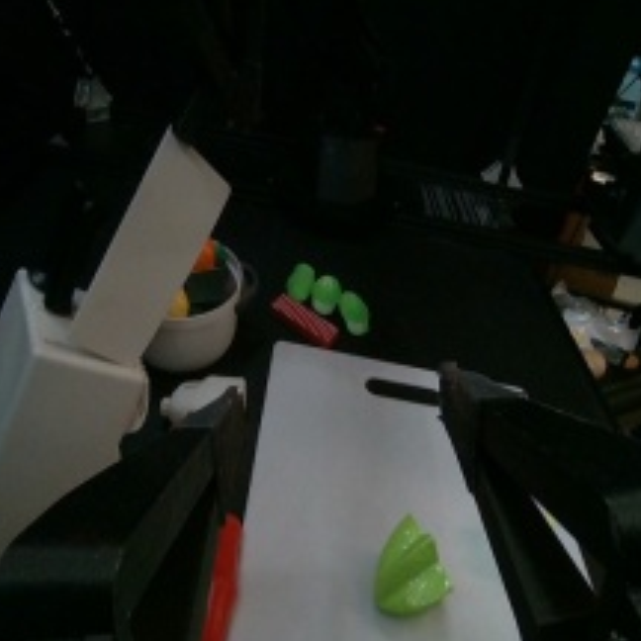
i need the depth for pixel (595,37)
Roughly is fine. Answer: Looks like 76 cm.
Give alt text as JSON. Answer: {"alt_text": "A white cutting board with a ridged green object on it, on a dark table between black gripper fingers"}
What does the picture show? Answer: A gripper's view of a dark table with a white cutting board, a ridged green object, a white pot and a few small colourful items.
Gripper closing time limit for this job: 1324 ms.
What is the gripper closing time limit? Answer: The gripper closing time limit is 1324 ms.
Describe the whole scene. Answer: A white cutting board with a bright green ridged piece on it lies on a dark surface between two black gripper fingers. Beyond it are three small green pieces and a red striped item, with a white pot of colourful things to the left. A white box with its lid raised stands at the left edge, and the background is mostly dark.
